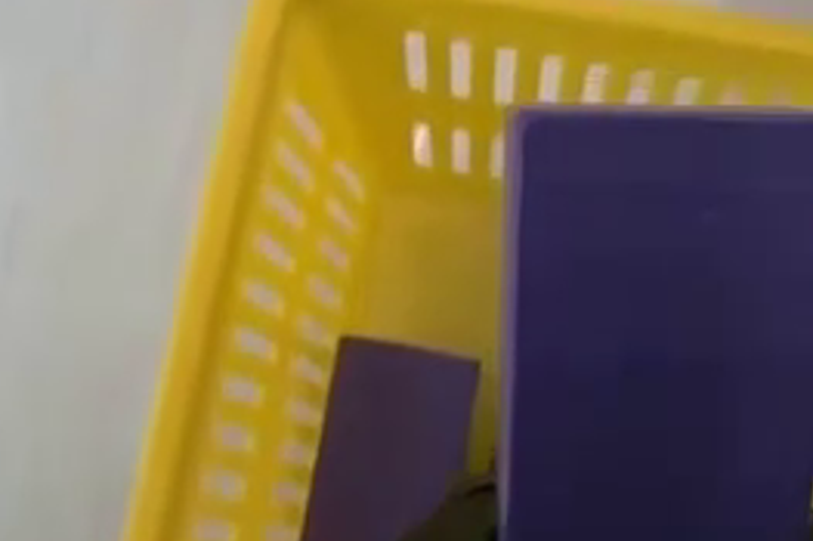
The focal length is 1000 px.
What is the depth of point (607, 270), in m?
0.071
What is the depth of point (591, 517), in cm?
7.6
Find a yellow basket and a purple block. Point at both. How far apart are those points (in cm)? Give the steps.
Yellow basket: pixel (378, 17), depth ≈ 13.0 cm
Purple block: pixel (675, 205), depth ≈ 7.0 cm
Offset in the image plane ≈ 4.5 cm
Depth offset = 13.0 - 7.0 = 6.0 cm
Distance = √(offset in the image plane² + depth offset²) = √(4.5² + 6.0²) = 7.5 cm
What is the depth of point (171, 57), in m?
0.178
